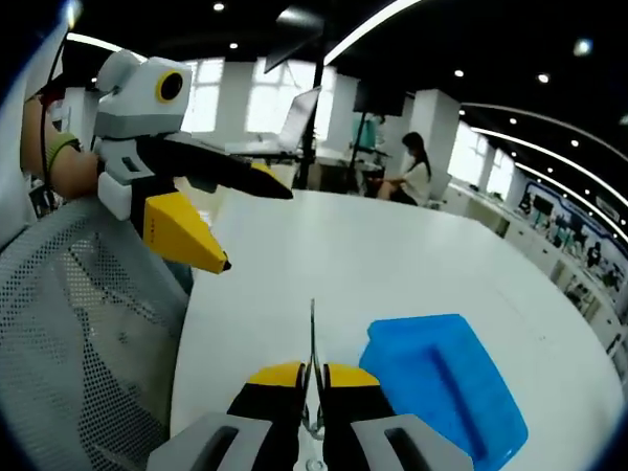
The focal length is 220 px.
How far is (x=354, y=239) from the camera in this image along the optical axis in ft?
1.432

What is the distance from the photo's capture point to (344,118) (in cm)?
392.4

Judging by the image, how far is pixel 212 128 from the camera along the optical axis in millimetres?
3476

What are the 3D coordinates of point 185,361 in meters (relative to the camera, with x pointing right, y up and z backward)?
(-0.116, -0.110, -0.150)

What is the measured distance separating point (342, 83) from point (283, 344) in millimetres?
4656

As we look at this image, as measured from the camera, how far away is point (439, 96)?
2.904 meters

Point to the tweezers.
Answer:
[311,339]

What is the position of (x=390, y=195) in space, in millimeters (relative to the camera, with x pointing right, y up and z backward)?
(738, 398, -2021)

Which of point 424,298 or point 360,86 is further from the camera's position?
point 360,86

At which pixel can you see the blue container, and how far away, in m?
(445, 390), 0.153 m

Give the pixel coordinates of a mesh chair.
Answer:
(68, 333)

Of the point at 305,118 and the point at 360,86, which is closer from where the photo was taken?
the point at 305,118

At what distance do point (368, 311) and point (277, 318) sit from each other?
0.369 ft

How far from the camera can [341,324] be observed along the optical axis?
0.231m

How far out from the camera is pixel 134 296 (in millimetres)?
152

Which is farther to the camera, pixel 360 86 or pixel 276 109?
pixel 276 109

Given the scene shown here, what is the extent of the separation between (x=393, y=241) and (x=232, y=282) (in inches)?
13.54

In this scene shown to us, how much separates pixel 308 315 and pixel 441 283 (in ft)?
0.850

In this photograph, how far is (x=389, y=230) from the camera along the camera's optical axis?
20.36 inches

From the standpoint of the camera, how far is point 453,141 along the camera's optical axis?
336.6 cm
